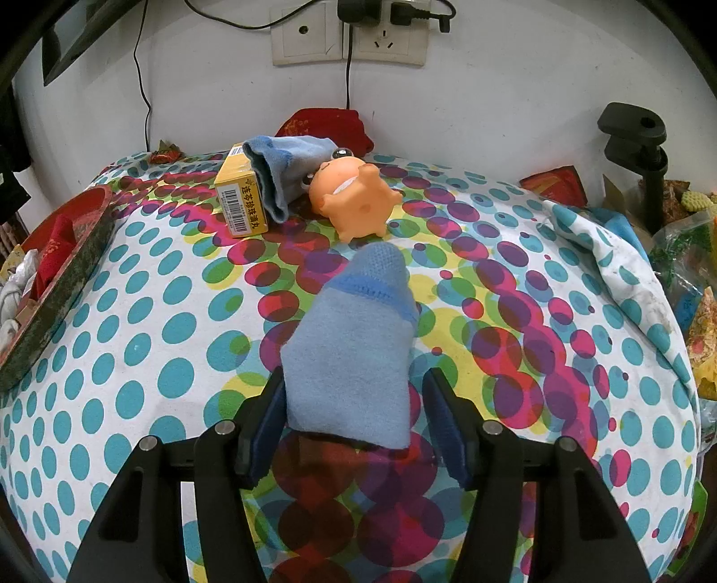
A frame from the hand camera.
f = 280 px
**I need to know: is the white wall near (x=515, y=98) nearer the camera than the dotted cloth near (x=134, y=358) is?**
No.

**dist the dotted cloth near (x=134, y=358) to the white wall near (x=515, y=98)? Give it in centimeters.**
About 39.4cm.

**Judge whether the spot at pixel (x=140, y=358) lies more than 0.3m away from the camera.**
No.

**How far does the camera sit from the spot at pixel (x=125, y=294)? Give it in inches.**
About 6.2in.

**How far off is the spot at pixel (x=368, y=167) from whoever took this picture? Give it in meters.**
About 0.149m.

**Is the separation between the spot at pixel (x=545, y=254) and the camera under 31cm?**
Yes.

